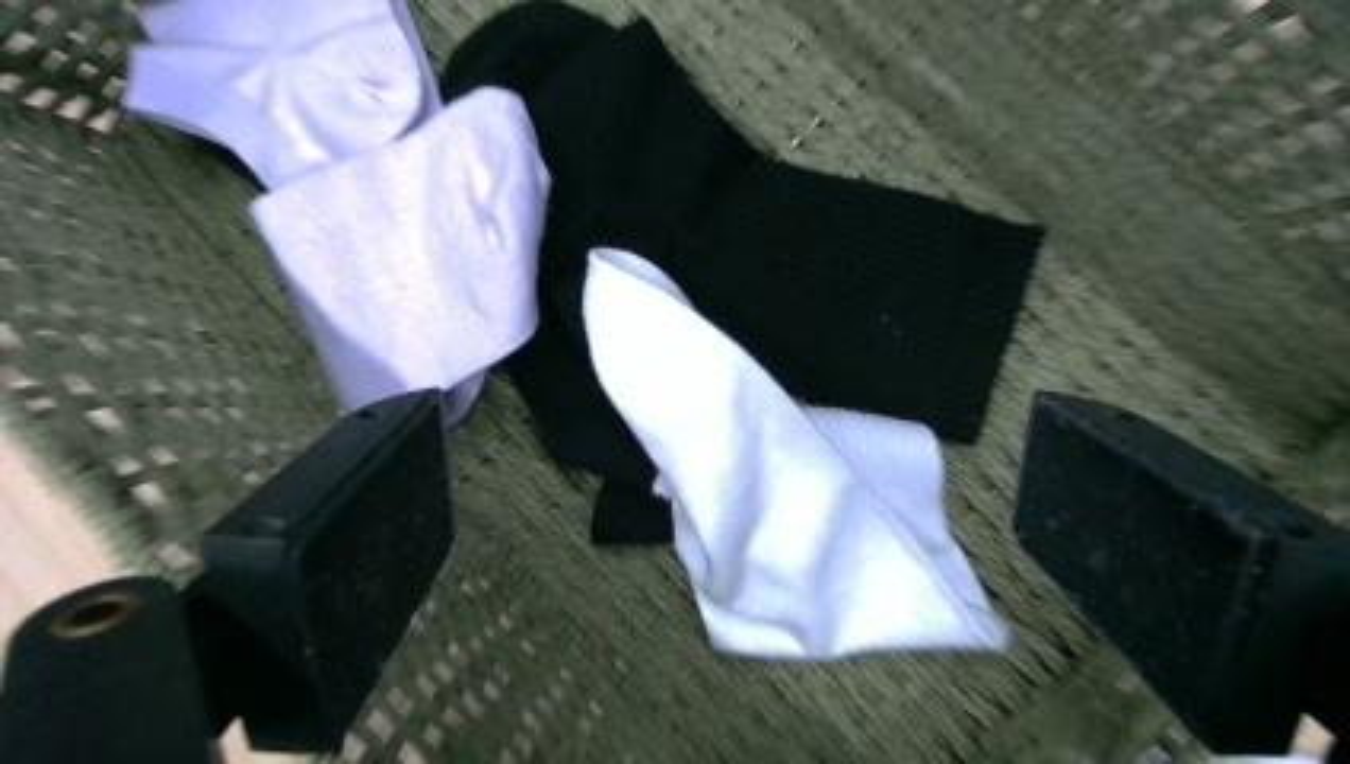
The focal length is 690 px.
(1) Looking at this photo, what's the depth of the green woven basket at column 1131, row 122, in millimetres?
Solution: 222 mm
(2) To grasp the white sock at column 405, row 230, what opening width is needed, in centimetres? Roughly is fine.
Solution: 8 cm
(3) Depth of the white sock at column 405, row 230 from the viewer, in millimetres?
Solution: 217 mm
